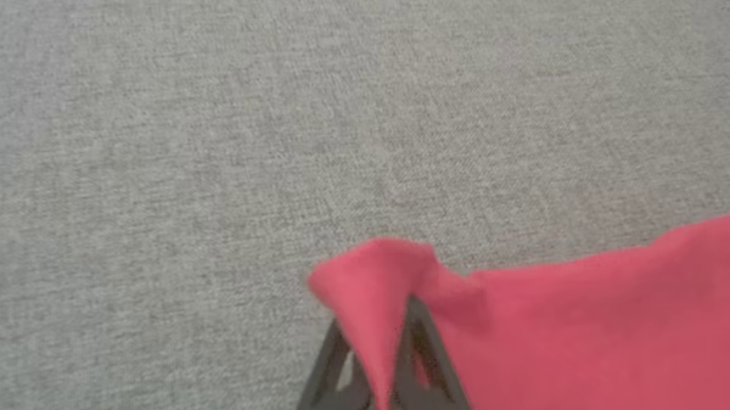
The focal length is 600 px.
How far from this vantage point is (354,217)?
144 millimetres

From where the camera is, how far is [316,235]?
0.14 m

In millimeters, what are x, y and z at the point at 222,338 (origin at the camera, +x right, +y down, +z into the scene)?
(-30, 28, 123)

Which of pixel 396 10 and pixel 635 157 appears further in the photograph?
pixel 396 10

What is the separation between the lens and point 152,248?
0.14 m

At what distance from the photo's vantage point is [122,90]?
167mm

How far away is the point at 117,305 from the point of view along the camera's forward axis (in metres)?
0.13

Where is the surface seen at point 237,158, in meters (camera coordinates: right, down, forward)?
(-0.032, -0.011, 0.153)

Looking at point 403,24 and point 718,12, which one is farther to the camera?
point 718,12

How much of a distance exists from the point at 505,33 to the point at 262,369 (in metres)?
0.14

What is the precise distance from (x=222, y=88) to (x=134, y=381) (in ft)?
0.28

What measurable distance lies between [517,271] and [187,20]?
12.7cm

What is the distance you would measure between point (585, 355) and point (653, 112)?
0.09 meters

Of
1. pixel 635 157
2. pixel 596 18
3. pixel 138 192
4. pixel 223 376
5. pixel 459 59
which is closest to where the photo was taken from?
pixel 223 376

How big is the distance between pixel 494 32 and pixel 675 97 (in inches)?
2.36

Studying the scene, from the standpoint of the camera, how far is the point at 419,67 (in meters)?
0.18

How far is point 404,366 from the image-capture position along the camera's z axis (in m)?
0.08

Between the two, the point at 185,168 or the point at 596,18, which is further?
the point at 596,18

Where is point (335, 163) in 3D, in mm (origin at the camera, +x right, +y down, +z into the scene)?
(-8, -10, 155)

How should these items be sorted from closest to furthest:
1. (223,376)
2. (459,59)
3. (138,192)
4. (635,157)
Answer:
1. (223,376)
2. (138,192)
3. (635,157)
4. (459,59)

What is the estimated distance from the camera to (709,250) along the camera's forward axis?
14.2cm

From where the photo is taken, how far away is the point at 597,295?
0.436ft
